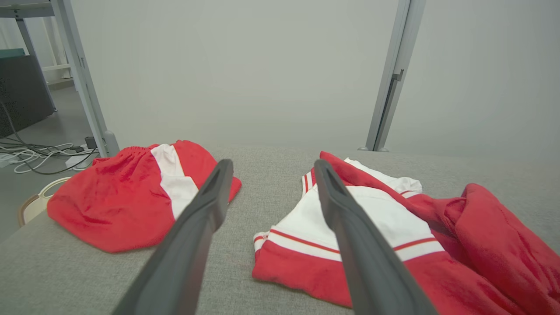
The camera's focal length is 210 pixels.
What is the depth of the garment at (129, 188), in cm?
25.4
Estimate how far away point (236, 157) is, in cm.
39.9
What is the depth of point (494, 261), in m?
0.165
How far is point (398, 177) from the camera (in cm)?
34.2
